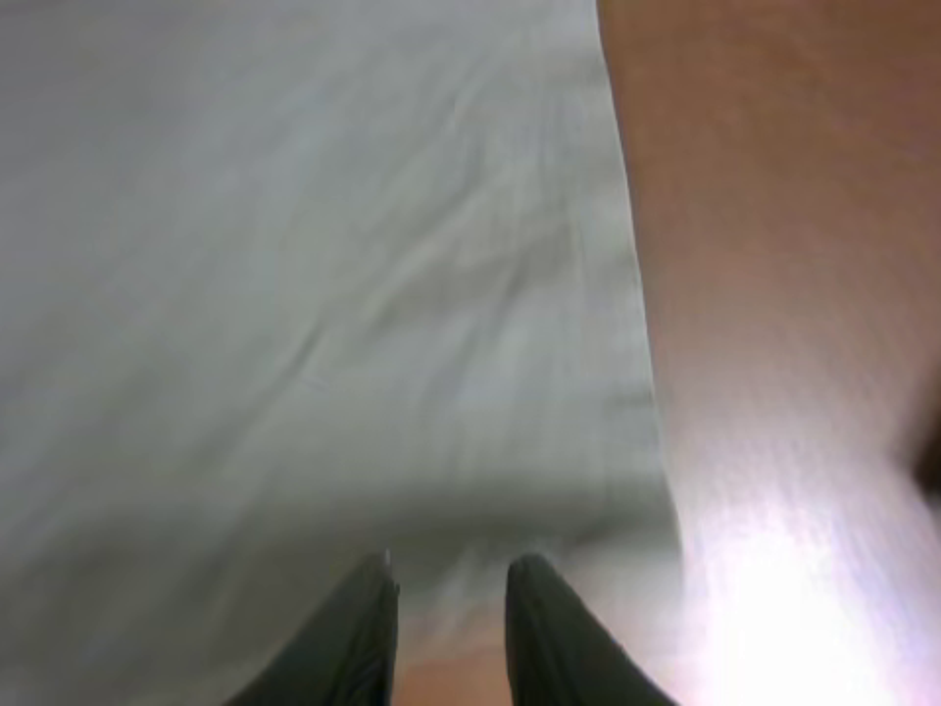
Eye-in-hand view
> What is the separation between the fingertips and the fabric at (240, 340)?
The fabric at (240, 340) is located 0.165 m from the end effector's fingertips.
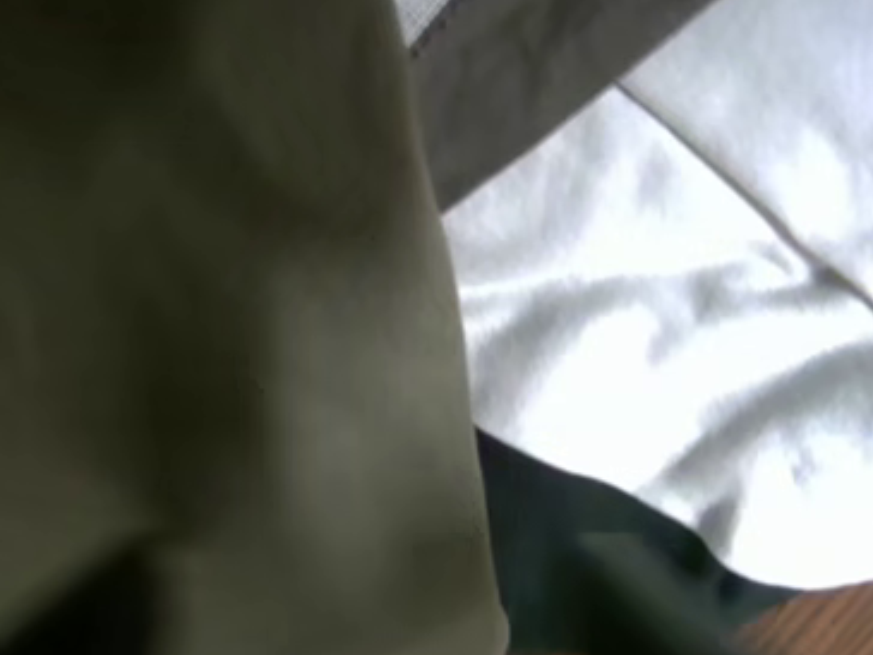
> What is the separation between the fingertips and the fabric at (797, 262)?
The fabric at (797, 262) is located 0.082 m from the end effector's fingertips.
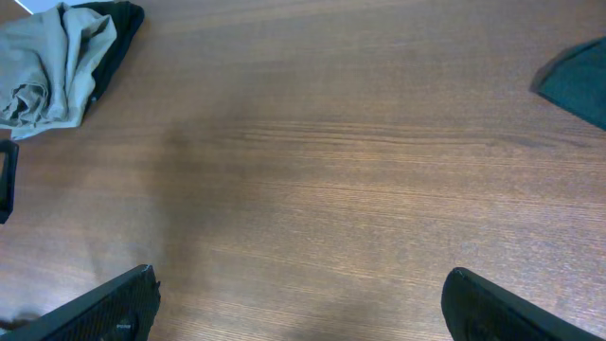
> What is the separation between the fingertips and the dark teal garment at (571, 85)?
The dark teal garment at (571, 85) is located 0.447 m from the end effector's fingertips.
